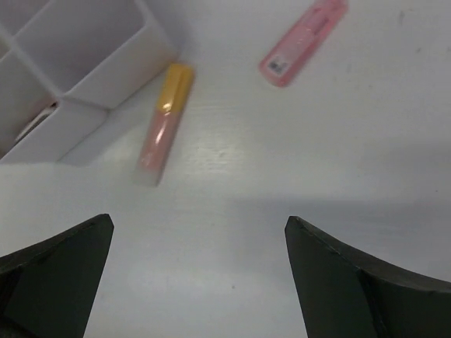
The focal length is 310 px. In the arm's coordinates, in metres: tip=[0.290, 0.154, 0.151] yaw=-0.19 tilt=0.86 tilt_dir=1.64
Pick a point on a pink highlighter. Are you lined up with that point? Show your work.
Pink highlighter: pixel (303, 39)
Spot straight below the gripper: (247, 198)
Error right in the image ≈ 0.049 m
Error up in the image ≈ 0.133 m
Image right, in the arm's axes = (cos(yaw), sin(yaw)) = (cos(-0.19), sin(-0.19)) = (0.982, -0.189)
Image up, in the arm's axes = (-sin(yaw), cos(yaw)) = (0.189, 0.982)
Move = error right × image right + error up × image up = 0.049 × (0.982, -0.189) + 0.133 × (0.189, 0.982) = (0.073, 0.121) m
Target = tip + move = (0.290, 0.154) + (0.073, 0.121) = (0.363, 0.275) m
Distance to move = √(0.073² + 0.121²) = 0.141 m
Lined up (within 0.02 m)? 0.141 ≥ 0.02, so no
